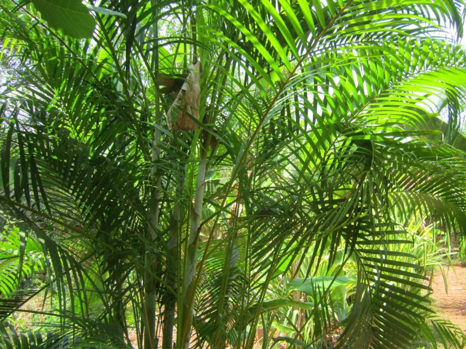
Where along the depth axis is the dried brown leaf sheath at pixel (186, 102), counting from the camera? (Unit: meters) Number only.
3.20
Report the depth value at point (435, 73). (Unit: meters) Number only.
3.46
How far back from the lens is point (6, 271)? (Unit: meters) Number only.
4.21
Work out how far the dried brown leaf sheath at pixel (186, 102) is from the slender palm trunk at pixel (153, 223). (Unit: meters) Number only.
0.77
From the camera, how far is the slender palm trunk at pixel (153, 223)? (Unit: meters) Number only.
3.60
What is the depth value of point (110, 100)? (Unit: meters) Number only.
3.43
So how far away from us is point (125, 200) in this picture? (Unit: meters) Number only.
3.37
